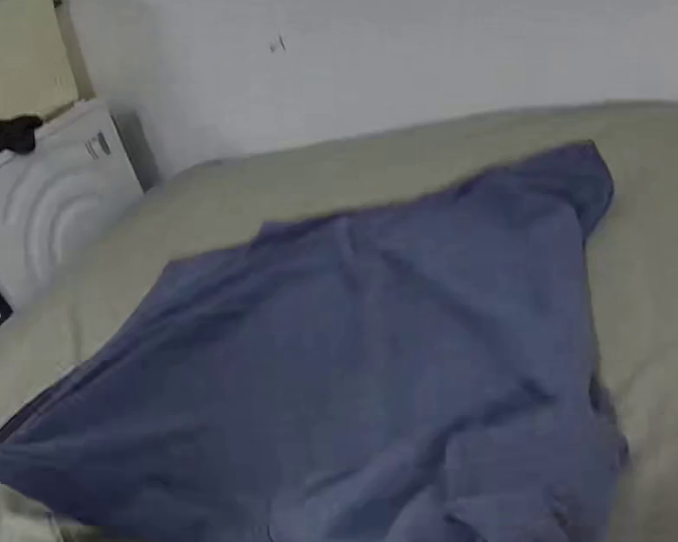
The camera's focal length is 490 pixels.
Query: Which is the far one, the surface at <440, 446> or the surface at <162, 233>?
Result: The surface at <162, 233>
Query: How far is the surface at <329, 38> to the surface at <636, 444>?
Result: 116.2 cm
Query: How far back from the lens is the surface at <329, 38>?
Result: 115.6 cm
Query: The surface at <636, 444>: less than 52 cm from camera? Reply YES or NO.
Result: YES
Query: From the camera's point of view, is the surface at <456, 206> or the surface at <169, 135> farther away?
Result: The surface at <169, 135>
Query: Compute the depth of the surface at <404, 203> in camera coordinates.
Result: 60.6 cm
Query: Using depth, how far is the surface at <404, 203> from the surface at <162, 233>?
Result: 55.6 cm
